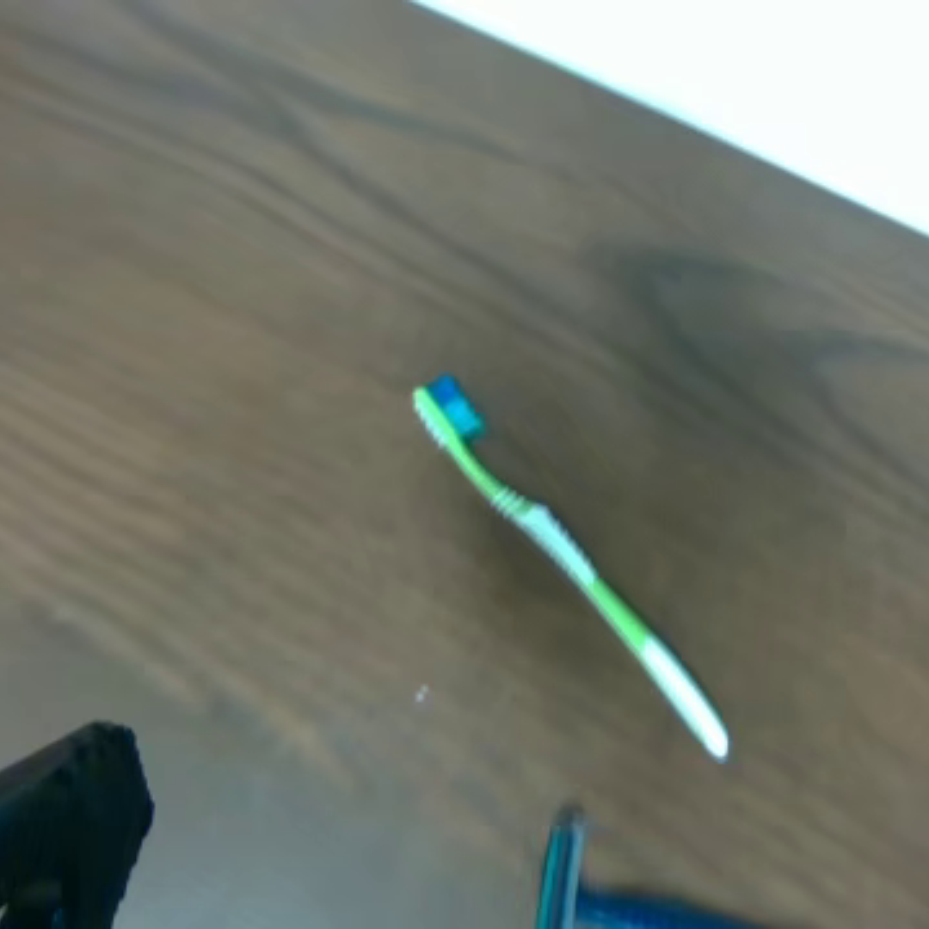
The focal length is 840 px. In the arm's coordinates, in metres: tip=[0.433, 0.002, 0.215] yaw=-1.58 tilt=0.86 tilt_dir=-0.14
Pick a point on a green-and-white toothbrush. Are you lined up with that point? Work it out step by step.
Green-and-white toothbrush: at (569, 569)
Going straight down, the gripper lands at: (422, 796)
Offset right in the image ≈ 0.053 m
Offset up in the image ≈ 0.086 m
Image right, in the arm's axes = (cos(yaw), sin(yaw)) = (cos(-1.58), sin(-1.58)) = (-0.009, -1.000)
Image up, in the arm's axes = (-sin(yaw), cos(yaw)) = (1.000, -0.009)
Move = offset right × image right + offset up × image up = 0.053 × (-0.009, -1.000) + 0.086 × (1.000, -0.009) = (0.086, -0.054) m
New position = tip + move = (0.433, 0.002) + (0.086, -0.054) = (0.519, -0.052) m
Length of the move = √(0.086² + (-0.054)²) = 0.102 m
Lined up (within 0.02 m)? 0.102 ≥ 0.02, so no
